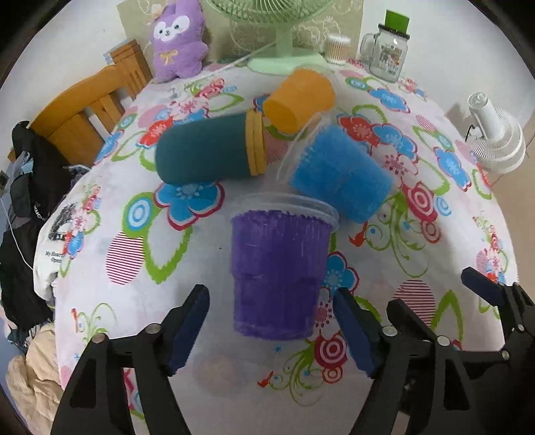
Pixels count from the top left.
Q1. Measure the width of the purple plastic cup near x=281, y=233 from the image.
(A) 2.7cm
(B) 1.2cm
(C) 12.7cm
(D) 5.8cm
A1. D

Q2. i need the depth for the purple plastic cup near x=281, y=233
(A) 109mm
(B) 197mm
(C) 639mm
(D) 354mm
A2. A

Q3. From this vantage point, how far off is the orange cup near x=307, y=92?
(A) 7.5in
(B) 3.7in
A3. A

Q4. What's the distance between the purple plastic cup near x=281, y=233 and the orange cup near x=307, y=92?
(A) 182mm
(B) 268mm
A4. A

